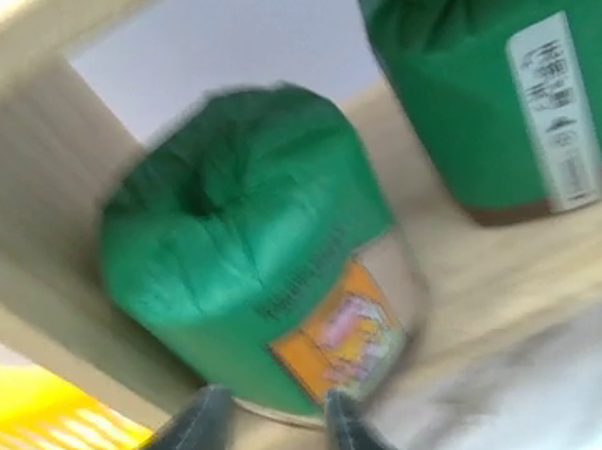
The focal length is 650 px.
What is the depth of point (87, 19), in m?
0.15
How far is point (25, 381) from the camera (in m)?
0.36
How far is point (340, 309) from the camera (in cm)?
24.2
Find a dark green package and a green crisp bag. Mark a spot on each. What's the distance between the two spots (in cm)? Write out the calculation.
Dark green package: pixel (488, 9), depth ≈ 22.7 cm
Green crisp bag: pixel (255, 249), depth ≈ 21.6 cm
Offset in the image plane ≈ 11.8 cm
Depth offset = 22.7 − 21.6 = 1.1 cm
Total distance = √(offset in the image plane² + depth offset²) = √(11.8² + 1.1²) = 11.9 cm
